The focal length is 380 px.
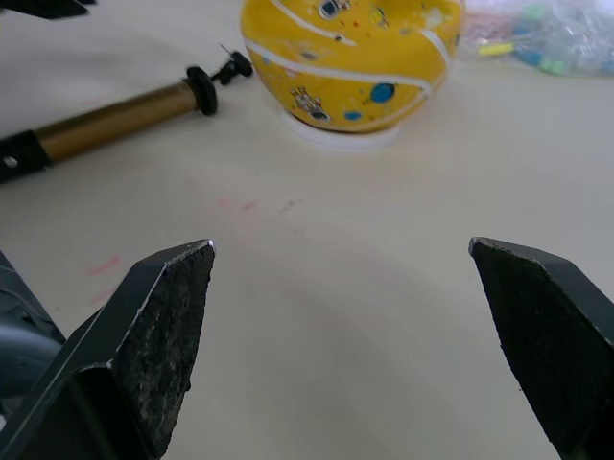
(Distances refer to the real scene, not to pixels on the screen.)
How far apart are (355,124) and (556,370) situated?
0.835 feet

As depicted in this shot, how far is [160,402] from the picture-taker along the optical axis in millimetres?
67

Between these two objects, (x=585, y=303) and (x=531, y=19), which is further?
(x=531, y=19)

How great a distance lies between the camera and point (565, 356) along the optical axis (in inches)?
2.56

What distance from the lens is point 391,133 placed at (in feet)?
1.103

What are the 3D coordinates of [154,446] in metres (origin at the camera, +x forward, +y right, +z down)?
(0.064, -0.026, 0.038)

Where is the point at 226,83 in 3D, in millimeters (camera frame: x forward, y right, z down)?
(404, -88, -154)

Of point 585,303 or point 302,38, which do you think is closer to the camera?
point 585,303

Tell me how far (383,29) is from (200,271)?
273 millimetres

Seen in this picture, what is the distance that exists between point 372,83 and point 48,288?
244mm

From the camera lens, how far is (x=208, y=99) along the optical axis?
343 mm

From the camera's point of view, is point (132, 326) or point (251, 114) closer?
point (132, 326)

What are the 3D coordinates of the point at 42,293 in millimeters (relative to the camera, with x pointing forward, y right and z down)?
(215, -154, 39)

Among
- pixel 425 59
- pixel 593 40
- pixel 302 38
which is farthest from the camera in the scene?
pixel 593 40

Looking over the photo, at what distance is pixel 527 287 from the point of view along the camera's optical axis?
7.6 centimetres

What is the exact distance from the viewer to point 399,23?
0.282 meters

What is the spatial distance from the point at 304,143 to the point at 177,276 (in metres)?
0.271

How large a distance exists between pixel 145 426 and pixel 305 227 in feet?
0.661

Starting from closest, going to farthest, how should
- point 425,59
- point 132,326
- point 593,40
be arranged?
1. point 132,326
2. point 425,59
3. point 593,40

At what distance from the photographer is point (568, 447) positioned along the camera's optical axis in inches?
2.55

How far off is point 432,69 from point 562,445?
25.0 cm

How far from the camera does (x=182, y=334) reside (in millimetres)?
78

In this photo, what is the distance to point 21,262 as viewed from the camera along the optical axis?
230mm
